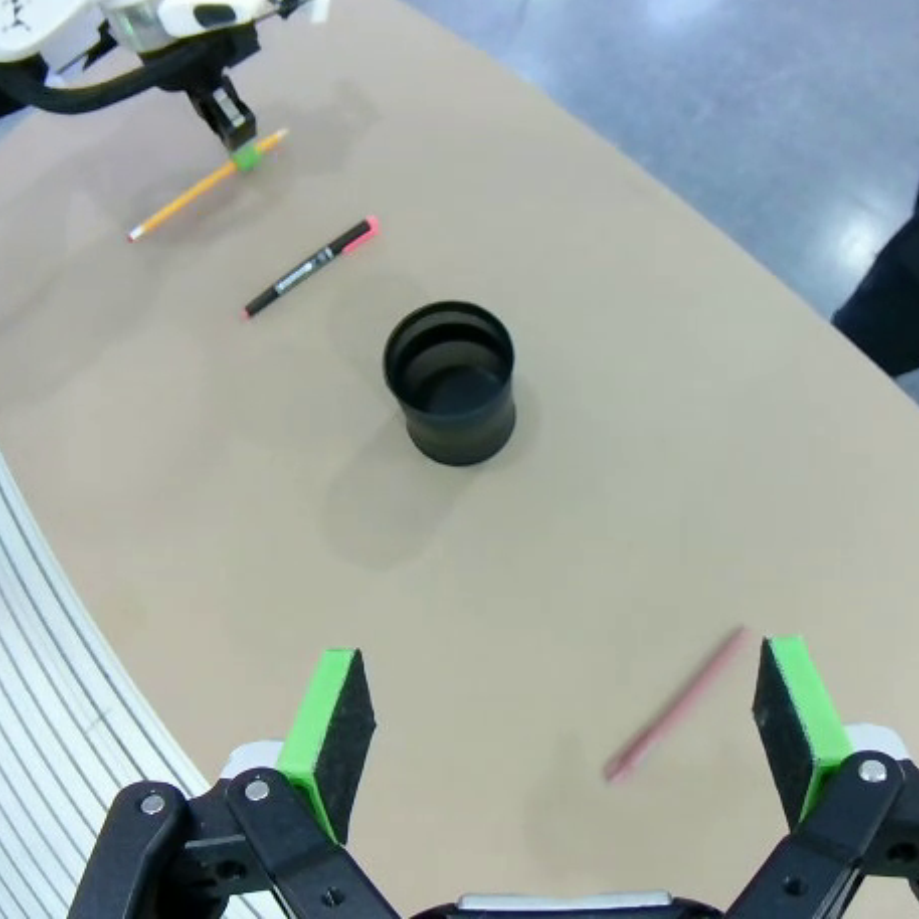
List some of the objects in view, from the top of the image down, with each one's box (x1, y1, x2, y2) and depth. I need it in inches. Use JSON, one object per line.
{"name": "black marker", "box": [243, 215, 378, 320], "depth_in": 23.1}
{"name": "black cup", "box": [384, 302, 517, 467], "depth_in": 20.6}
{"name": "pink pencil", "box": [603, 625, 750, 784], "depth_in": 18.2}

